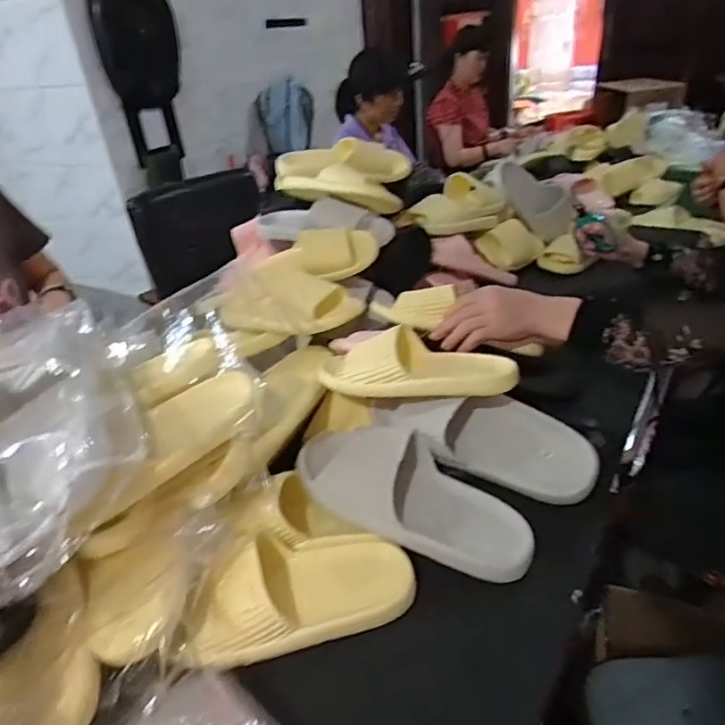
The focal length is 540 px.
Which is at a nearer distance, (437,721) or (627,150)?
(437,721)

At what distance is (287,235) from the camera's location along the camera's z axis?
101.0 cm

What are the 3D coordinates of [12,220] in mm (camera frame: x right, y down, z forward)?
(-736, -297, 1126)

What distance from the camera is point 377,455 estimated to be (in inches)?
23.19

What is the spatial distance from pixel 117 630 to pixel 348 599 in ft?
0.672

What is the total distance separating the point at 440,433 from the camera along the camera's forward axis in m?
0.604

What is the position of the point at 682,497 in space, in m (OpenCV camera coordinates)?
(0.845, 0.357, 1.415)

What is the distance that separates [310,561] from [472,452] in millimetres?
227

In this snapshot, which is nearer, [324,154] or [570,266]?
[324,154]

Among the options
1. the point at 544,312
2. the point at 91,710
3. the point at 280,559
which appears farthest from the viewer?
the point at 544,312

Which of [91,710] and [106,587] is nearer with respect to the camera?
[91,710]

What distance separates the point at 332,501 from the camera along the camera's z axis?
573 mm

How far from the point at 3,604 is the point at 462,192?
1106 mm

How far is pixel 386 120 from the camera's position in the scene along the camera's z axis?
2049 mm

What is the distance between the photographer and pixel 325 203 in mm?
939

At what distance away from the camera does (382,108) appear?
6.680ft

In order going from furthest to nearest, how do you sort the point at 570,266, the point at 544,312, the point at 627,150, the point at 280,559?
the point at 627,150, the point at 570,266, the point at 544,312, the point at 280,559

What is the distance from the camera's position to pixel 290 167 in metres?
1.034

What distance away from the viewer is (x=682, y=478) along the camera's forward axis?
140.1 cm

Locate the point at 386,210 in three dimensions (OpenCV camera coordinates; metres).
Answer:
(0.043, -0.274, 0.963)

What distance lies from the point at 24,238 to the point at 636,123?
241.5cm

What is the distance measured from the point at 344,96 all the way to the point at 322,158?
4.025 ft

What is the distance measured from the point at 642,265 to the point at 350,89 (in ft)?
4.688
